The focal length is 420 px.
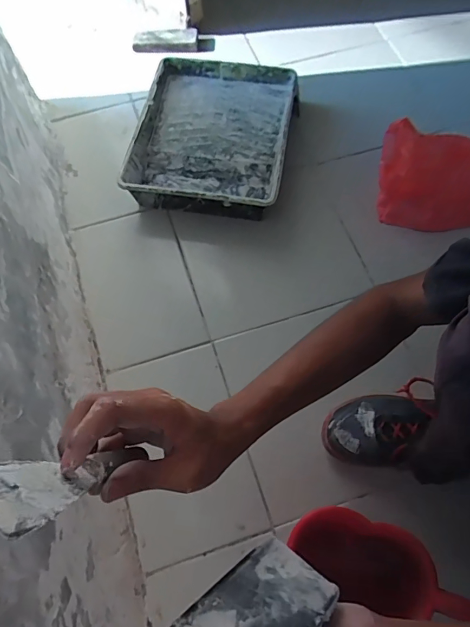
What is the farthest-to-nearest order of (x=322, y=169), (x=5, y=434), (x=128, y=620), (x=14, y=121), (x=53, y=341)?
(x=322, y=169), (x=14, y=121), (x=53, y=341), (x=128, y=620), (x=5, y=434)

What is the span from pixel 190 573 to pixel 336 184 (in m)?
0.713

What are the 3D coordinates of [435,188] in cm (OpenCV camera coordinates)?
(33.9, -20.9, 73.0)

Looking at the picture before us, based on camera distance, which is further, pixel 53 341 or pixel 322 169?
pixel 322 169

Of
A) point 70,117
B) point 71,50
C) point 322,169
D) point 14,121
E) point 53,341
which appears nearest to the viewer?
point 53,341

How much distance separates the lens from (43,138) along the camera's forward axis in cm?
87.9

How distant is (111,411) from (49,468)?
48mm

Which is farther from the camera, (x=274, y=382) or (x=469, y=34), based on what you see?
(x=469, y=34)

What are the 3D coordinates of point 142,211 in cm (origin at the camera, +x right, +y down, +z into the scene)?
(-17.7, -19.2, 84.0)

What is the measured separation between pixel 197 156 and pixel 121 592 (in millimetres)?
743

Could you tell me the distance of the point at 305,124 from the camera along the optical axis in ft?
2.988

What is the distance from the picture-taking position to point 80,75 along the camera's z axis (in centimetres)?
114.7

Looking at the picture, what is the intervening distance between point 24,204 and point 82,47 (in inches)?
26.26

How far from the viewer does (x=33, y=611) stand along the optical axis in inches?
12.45

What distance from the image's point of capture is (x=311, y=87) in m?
1.019

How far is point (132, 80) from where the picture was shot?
1.135 m

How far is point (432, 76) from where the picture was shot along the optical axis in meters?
1.046

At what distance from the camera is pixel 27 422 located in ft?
1.368

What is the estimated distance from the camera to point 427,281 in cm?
38.4

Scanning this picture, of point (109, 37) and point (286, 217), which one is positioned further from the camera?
point (109, 37)

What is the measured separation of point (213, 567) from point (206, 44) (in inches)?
43.77

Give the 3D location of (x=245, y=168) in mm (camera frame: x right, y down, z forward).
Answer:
(20, -277, 846)

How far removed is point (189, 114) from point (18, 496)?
2.703 feet
